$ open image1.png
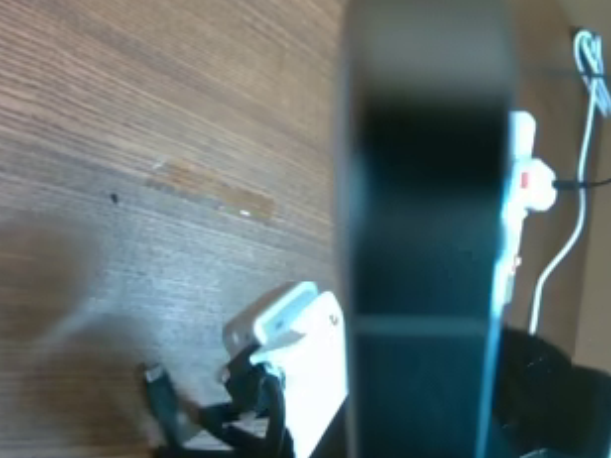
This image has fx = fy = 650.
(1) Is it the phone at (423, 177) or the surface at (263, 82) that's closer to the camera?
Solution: phone at (423, 177)
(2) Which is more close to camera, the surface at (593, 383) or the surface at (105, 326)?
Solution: surface at (593, 383)
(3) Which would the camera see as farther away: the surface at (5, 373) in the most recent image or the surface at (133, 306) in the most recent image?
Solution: surface at (133, 306) in the most recent image
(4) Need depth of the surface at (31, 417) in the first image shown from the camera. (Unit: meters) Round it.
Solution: 0.29
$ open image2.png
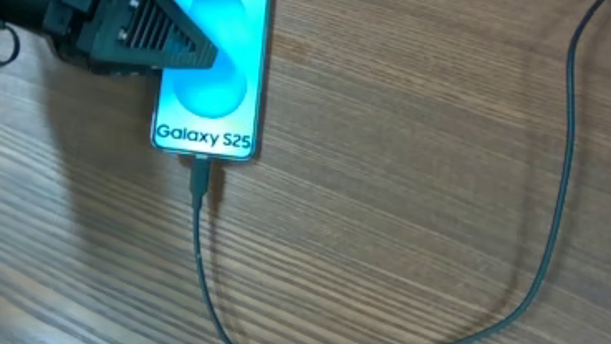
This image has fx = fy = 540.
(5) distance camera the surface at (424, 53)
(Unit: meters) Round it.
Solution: 0.38
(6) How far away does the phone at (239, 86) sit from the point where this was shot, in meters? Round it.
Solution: 0.37
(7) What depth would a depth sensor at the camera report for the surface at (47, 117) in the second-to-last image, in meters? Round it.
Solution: 0.28
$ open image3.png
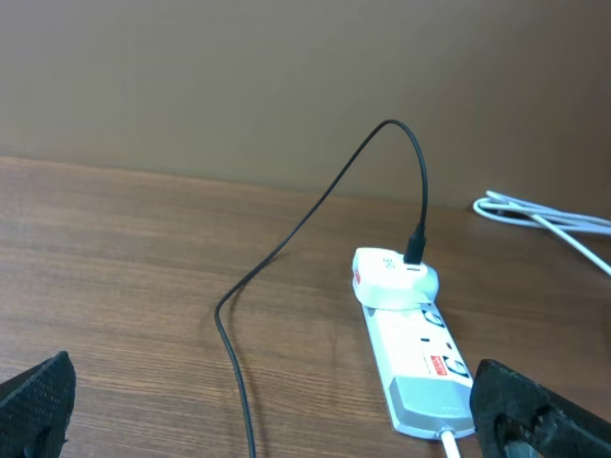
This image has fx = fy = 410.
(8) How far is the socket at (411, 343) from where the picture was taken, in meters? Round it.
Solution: 0.33
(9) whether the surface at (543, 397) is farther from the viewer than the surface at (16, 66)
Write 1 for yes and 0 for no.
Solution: 0
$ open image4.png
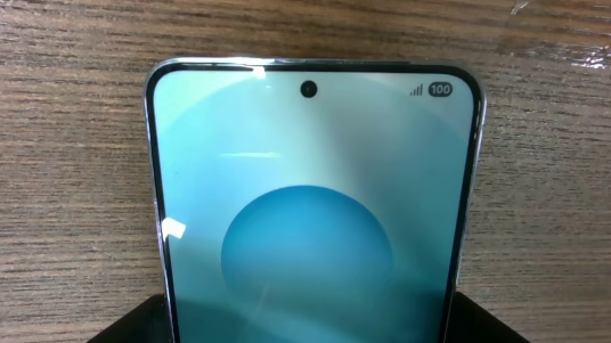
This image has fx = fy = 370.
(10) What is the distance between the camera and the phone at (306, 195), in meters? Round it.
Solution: 0.08
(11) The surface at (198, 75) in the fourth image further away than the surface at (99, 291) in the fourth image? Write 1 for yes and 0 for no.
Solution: 0
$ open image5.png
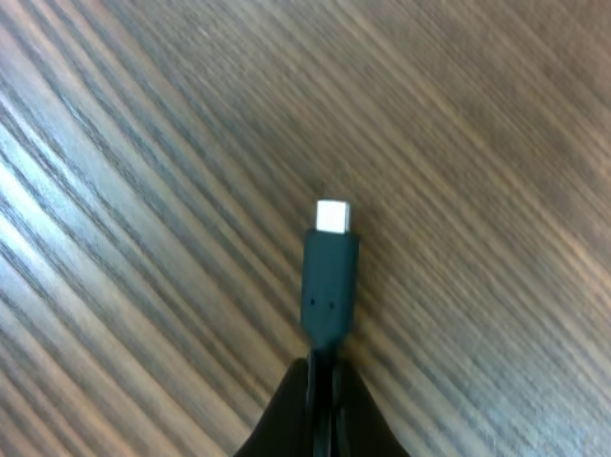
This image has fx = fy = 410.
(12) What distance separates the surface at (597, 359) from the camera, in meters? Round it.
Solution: 0.09
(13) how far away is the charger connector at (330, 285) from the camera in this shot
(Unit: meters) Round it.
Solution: 0.09
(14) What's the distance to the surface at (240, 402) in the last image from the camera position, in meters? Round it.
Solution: 0.10
